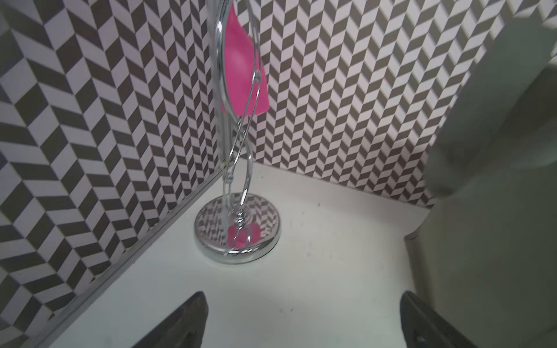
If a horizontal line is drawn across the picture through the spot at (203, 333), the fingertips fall above it.
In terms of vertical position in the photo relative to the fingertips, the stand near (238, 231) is further up.
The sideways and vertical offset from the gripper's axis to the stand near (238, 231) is 3.5 inches to the left and 5.8 inches down.
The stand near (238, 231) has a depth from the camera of 13.7 inches.
